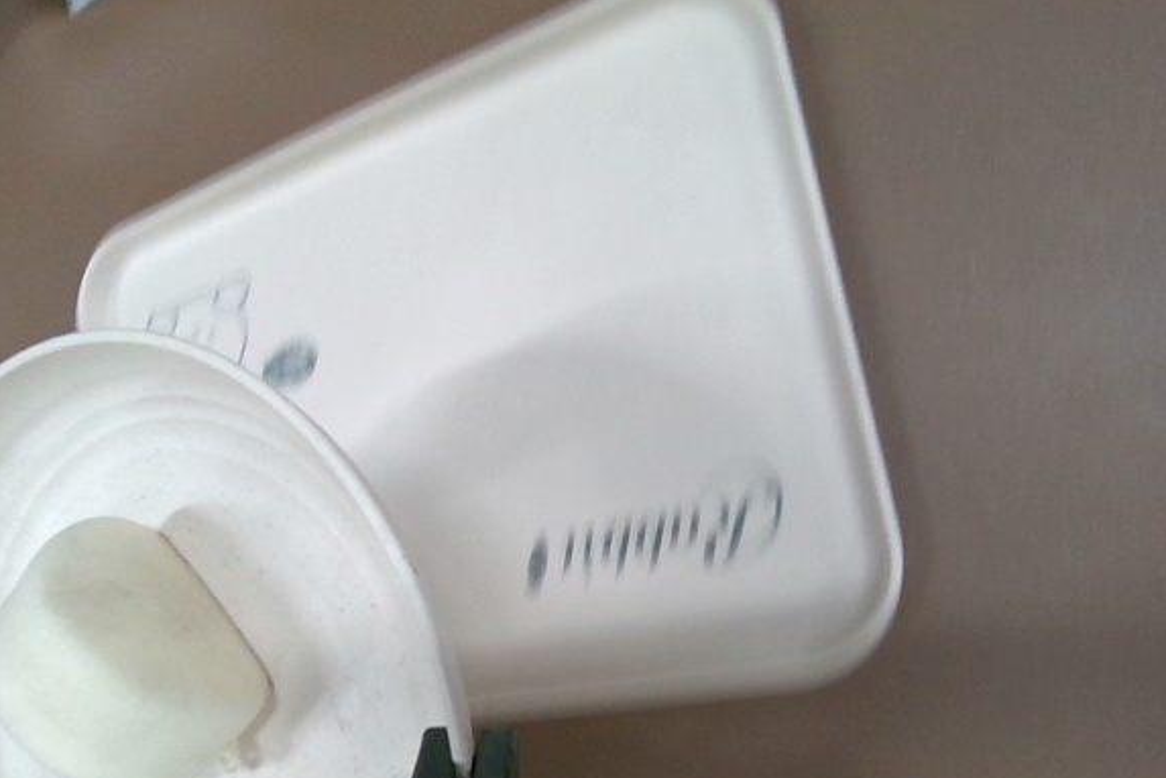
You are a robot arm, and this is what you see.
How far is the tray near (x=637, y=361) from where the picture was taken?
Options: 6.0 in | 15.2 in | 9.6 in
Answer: 9.6 in
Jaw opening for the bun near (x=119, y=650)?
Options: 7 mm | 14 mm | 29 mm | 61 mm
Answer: 61 mm
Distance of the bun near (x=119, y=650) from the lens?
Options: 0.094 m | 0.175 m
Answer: 0.175 m
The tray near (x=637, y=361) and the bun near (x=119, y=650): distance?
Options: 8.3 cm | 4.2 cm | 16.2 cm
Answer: 16.2 cm
